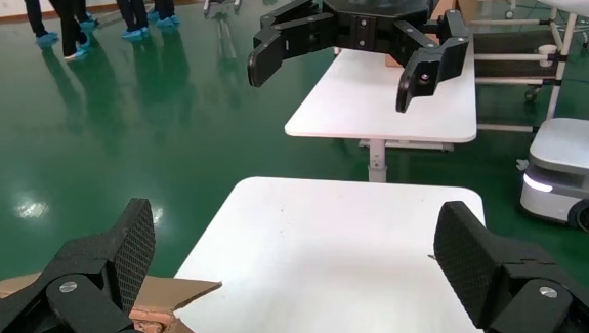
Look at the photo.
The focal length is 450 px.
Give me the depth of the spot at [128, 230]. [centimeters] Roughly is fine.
13 centimeters

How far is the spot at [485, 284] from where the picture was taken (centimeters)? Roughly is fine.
13 centimeters

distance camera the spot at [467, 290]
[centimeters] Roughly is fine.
14 centimeters

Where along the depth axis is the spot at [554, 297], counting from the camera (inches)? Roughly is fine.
4 inches

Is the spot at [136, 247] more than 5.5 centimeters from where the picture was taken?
yes

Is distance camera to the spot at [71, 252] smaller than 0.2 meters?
yes

